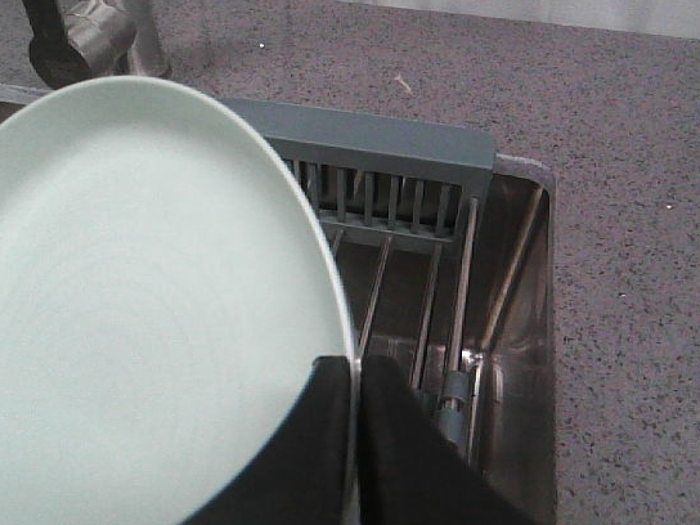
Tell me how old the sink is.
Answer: Can't tell from the photo
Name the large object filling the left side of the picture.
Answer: A white plate
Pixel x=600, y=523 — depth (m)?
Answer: 0.250m
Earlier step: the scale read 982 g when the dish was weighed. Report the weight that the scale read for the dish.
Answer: 982 g
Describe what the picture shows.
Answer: A white plate is held by dark gripper fingers over a metal sink with a grey rack in it, set in a speckled countertop.
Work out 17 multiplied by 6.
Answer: 102
